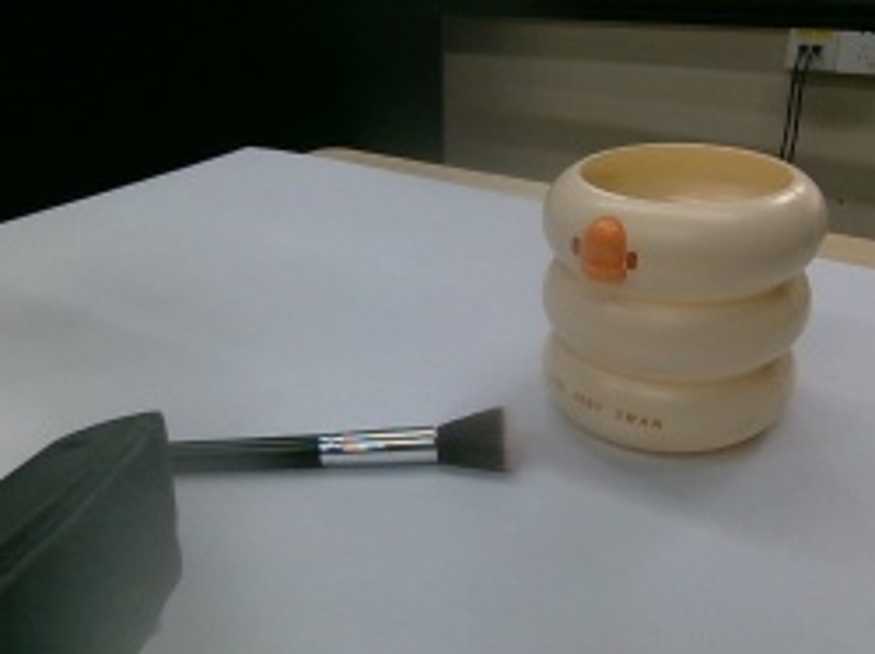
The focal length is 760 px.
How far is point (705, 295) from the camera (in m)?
0.254
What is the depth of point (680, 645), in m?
0.218
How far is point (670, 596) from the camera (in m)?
0.235
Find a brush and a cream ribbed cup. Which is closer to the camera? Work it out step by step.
Brush: pixel (463, 442), depth ≈ 28.9 cm
Cream ribbed cup: pixel (687, 222), depth ≈ 24.5 cm
Compare the depths: 24.5 < 28.9
Closer to the camera: cream ribbed cup
